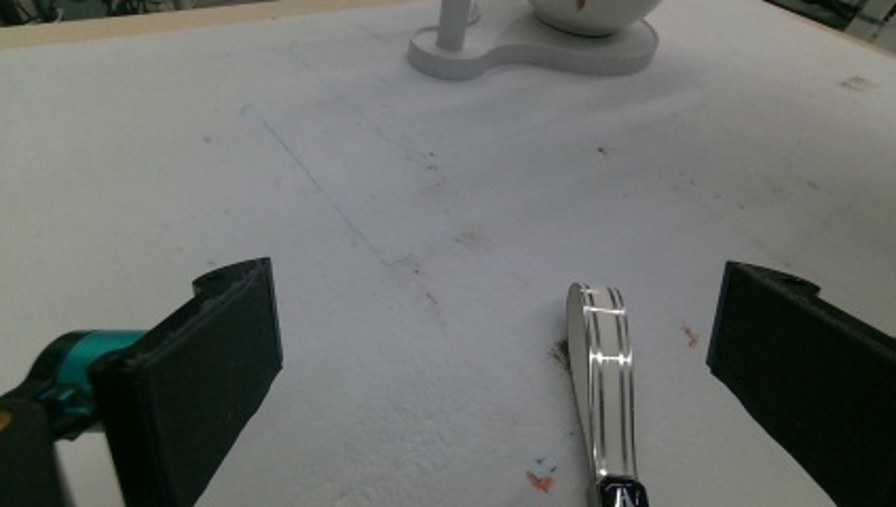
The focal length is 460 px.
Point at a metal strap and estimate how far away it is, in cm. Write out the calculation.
Pixel: (603, 389)
Edge pixels: (575, 398), (633, 392)
Apparent size = √((633 − 575)² + (398 − 392)²) = 58 px
Physical size ≈ 2.0 cm
Depth = focal length × physical size / apparent size = 460 × 2.0 / 58 = 15.9 cm
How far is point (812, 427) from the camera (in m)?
0.071
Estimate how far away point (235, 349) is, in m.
0.076
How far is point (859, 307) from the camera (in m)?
0.229
